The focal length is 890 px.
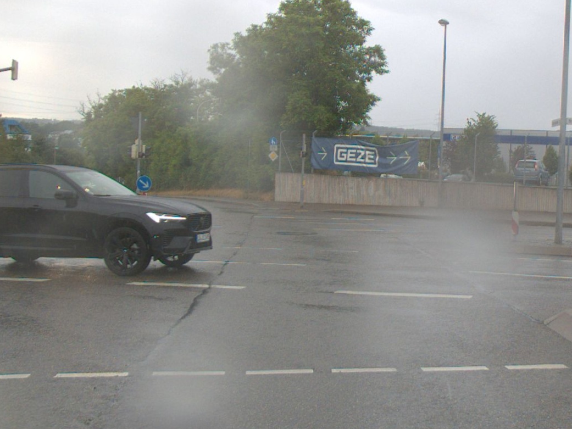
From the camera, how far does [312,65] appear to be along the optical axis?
46791 millimetres

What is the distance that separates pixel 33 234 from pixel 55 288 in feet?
7.03

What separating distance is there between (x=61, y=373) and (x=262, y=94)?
46.0 metres

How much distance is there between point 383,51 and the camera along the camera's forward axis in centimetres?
5016

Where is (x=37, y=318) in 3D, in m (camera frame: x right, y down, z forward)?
(-2.59, 1.03, 9.64)

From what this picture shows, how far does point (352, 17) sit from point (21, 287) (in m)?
38.6

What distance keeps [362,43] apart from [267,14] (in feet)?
19.6

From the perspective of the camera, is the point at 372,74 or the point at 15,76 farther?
the point at 372,74

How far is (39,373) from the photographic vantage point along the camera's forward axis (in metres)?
6.99

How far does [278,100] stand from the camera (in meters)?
52.0

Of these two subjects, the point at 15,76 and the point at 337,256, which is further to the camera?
the point at 15,76

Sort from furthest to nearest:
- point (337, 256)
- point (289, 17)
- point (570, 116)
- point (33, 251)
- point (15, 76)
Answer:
point (289, 17)
point (15, 76)
point (570, 116)
point (337, 256)
point (33, 251)

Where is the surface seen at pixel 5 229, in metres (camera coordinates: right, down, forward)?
(-4.35, 0.21, 14.36)

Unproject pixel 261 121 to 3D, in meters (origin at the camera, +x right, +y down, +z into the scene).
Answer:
(-1.61, -5.86, 58.75)

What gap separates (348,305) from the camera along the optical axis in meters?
10.7

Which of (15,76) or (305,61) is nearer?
(15,76)

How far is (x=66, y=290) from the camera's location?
11965mm

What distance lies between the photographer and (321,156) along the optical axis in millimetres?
44882

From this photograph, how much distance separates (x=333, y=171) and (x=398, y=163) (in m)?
8.58

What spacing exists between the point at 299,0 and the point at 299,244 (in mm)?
30904

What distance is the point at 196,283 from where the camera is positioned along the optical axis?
12604 mm

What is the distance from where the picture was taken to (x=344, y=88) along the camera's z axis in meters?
47.7

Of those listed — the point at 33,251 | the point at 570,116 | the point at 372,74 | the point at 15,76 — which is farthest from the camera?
the point at 372,74
